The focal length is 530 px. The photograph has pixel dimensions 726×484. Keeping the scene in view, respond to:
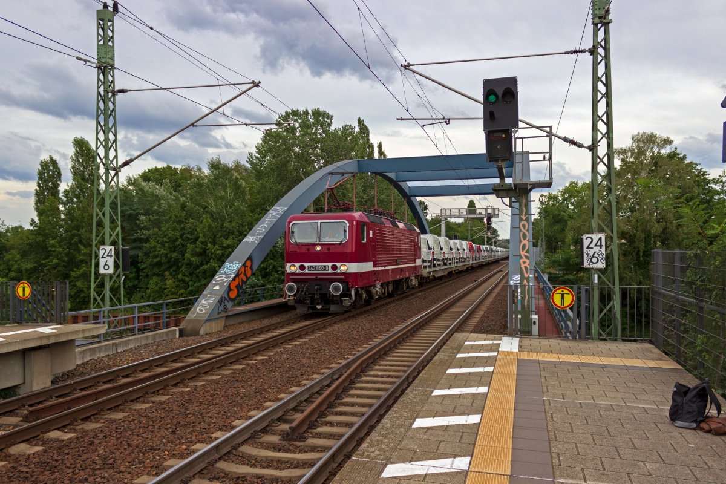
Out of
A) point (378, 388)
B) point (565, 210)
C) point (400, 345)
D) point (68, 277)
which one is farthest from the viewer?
point (565, 210)

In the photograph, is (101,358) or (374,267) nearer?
(101,358)

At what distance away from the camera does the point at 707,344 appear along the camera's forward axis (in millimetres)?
7785

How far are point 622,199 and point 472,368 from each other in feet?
83.4

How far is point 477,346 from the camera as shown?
36.2ft

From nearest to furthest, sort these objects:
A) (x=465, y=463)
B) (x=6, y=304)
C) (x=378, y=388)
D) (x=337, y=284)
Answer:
(x=465, y=463) → (x=378, y=388) → (x=6, y=304) → (x=337, y=284)

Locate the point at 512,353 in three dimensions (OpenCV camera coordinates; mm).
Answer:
(2858, 2127, 10203)

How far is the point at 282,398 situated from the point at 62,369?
4.07 m

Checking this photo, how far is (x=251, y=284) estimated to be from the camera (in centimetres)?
3538

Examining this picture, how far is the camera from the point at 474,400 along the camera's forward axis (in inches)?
276

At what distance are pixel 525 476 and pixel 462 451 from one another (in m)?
0.75

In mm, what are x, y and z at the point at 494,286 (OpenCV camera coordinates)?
(8093, 2735, 32750)

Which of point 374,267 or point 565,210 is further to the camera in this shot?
point 565,210

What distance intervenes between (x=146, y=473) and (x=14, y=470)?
1373 mm

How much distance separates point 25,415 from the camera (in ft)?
22.5

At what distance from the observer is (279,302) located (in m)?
18.6

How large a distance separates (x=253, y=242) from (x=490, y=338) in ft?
28.9

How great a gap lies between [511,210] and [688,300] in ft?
34.4

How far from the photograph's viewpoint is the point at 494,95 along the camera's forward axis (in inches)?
392

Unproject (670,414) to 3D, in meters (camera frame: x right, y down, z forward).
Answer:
(3.54, 1.99, 6.14)

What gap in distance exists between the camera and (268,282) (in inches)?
1395

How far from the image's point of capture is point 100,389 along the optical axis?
795 centimetres
